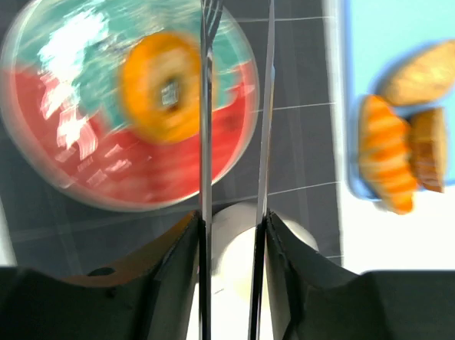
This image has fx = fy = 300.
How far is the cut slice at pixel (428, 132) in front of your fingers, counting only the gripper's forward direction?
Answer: about 17.1 cm
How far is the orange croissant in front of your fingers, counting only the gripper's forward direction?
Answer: about 18.2 cm
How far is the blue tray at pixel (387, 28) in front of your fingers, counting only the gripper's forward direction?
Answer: about 30.0 cm
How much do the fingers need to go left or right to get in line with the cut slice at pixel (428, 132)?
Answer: right by 20.6 cm
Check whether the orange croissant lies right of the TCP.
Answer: yes
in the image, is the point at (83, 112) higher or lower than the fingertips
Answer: higher
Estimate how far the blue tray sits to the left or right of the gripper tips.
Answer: right by 17.9 cm
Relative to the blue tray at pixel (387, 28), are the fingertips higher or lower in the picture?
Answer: lower
